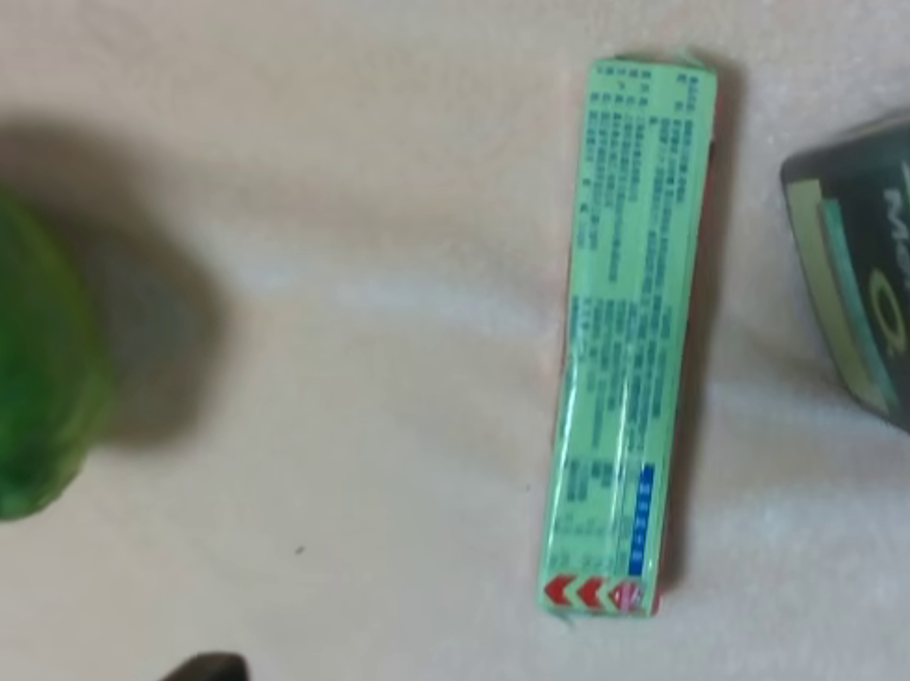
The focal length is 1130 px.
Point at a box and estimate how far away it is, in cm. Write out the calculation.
Position in the image: (624, 333)
Edges: (600, 615), (654, 63)
Apparent span = √((654 - 600)² + (615 - 63)²) = 555 px
True span ≈ 12.6 cm
Depth = focal length × true span / apparent span = 1130 × 12.6 / 555 = 25.7 cm
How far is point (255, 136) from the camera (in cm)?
26.2
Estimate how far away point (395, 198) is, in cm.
26.5
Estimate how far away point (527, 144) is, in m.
0.263
